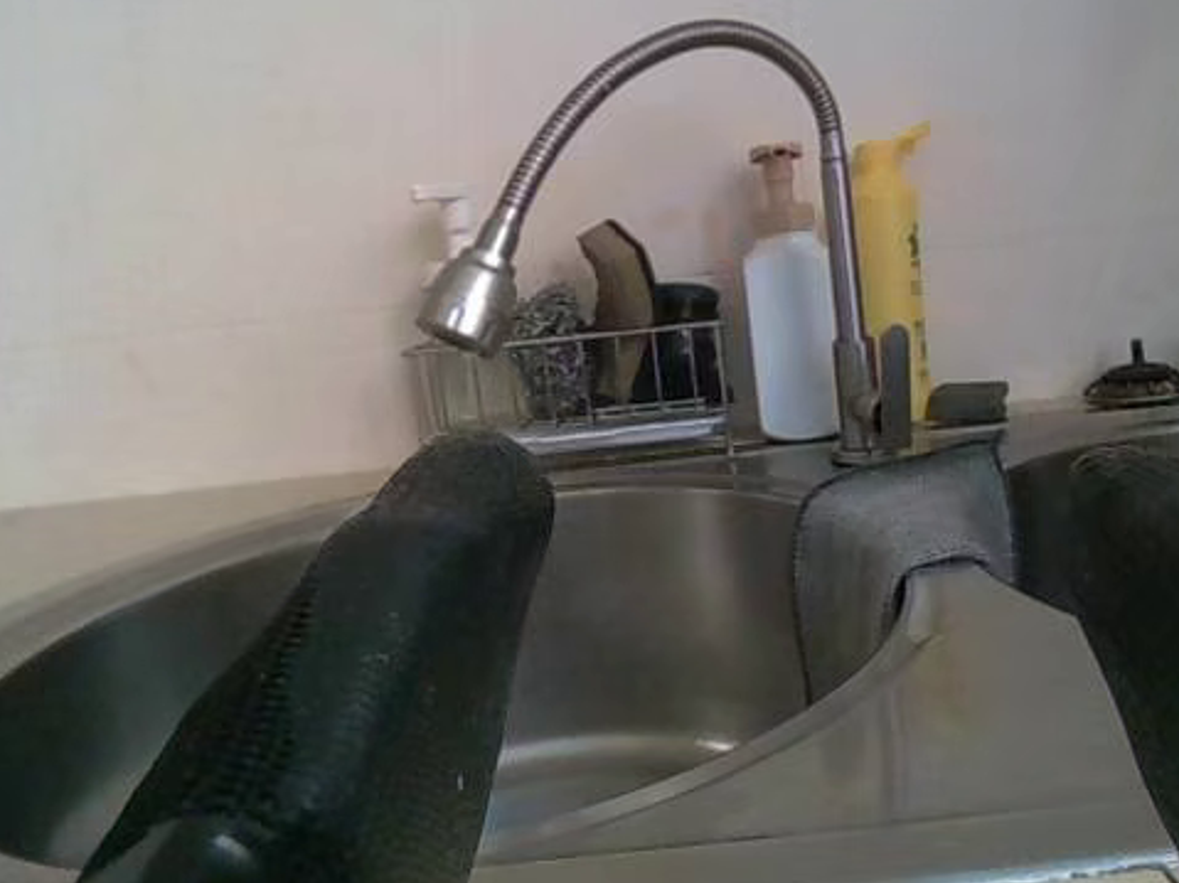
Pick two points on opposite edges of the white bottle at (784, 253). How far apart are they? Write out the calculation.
Real span ≈ 19.3 cm
Edges: (773, 147), (804, 438)
Apparent span = √((804 − 773)² + (438 − 147)²) = 293 px
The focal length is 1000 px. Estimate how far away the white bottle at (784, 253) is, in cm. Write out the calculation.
Distance = focal length × real span ÷ apparent span = 1000 × 19.3 ÷ 293 = 65.9 cm
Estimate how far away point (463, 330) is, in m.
0.453
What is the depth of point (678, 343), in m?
0.659
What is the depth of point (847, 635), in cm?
48.6
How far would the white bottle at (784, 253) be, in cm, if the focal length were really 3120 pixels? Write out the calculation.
Distance = focal length × real span ÷ apparent span = 3120 × 19.3 ÷ 293 = 205.5 cm
